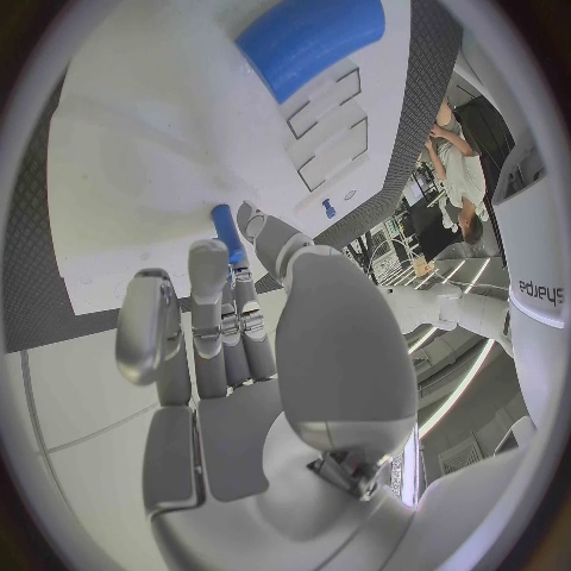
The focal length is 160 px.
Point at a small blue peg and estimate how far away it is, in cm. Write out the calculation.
Pixel: (227, 232)
Edges: (218, 205), (238, 263)
Span in the image = √((238 − 218)² + (263 − 205)²) = 61 px
Actual span ≈ 4.6 cm
Distance from the camera = focal length × actual span / span in the image = 160 × 4.6 / 61 = 12.1 cm
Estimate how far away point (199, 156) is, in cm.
8.4
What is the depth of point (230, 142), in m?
0.087
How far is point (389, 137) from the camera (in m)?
0.139
